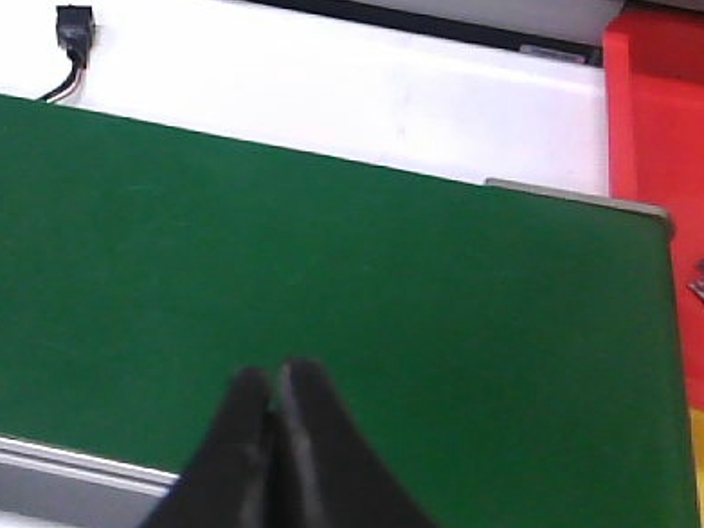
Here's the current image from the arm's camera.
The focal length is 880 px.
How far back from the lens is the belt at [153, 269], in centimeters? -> Looks like 33.0 centimeters.
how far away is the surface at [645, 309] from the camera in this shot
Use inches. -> It's about 13.9 inches away.
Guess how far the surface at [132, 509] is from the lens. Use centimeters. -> Maybe 31.1 centimeters.
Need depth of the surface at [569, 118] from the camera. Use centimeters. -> The depth is 50.8 centimeters.
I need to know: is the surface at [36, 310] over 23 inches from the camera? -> Nope
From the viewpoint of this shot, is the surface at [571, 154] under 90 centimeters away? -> Yep
